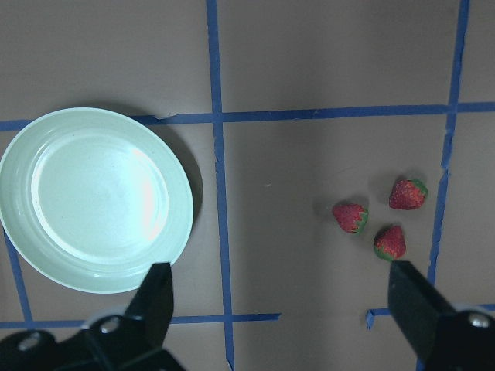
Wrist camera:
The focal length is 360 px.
- How far forward of the tool tip is the plate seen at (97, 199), along the tool axis? Reply in plain English.
- Something like 8.7in.
- How far must the jaws travel forward to reach the level of the strawberry seen at (410, 193)? Reply in plain English.
- Around 8.2in forward.
- So is the plate left of the fingers, or right of them? Reply in plain English.
- The answer is left.
- Tell me whether the strawberry seen at (410, 193) is left or right of the end effector. Reply in plain English.
- Right, as far as I can tell.
